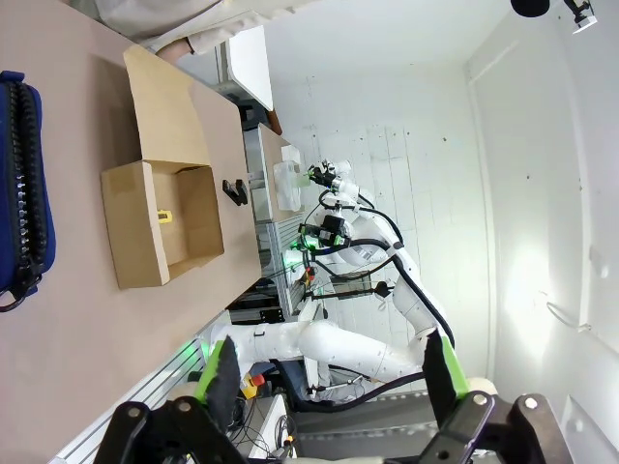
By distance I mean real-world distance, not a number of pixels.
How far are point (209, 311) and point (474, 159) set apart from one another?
3.232 m

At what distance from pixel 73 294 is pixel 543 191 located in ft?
8.700

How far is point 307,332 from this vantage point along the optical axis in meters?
0.981

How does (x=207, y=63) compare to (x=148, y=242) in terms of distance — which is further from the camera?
(x=207, y=63)

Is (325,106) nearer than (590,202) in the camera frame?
No

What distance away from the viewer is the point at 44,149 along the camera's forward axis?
345 millimetres

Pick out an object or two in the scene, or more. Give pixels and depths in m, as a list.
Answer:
- box [136, 227]: 0.462 m

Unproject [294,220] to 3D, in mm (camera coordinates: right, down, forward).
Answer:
(-114, -123, 2591)

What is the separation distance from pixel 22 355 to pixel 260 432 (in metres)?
0.948

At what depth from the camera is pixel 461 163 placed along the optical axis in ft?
10.605

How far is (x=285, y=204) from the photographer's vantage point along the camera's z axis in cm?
223.9

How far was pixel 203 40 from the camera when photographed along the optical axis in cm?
64.1

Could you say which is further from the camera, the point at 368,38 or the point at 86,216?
the point at 368,38

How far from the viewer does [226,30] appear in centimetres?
63.5

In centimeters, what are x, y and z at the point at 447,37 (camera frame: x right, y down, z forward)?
(112.2, -163.6, 238.1)

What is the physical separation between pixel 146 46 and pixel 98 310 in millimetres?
534

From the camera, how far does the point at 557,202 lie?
6.310 feet

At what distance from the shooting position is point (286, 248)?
220.1 cm
